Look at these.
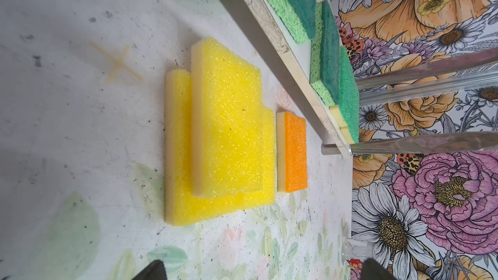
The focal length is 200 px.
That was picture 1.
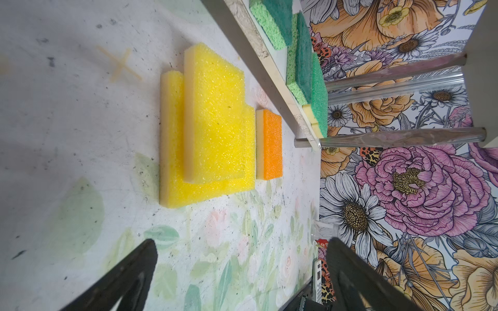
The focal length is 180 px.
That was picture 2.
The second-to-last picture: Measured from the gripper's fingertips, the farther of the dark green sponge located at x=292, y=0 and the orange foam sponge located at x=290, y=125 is the orange foam sponge.
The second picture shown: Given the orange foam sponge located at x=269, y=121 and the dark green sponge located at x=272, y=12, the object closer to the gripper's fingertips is the dark green sponge.
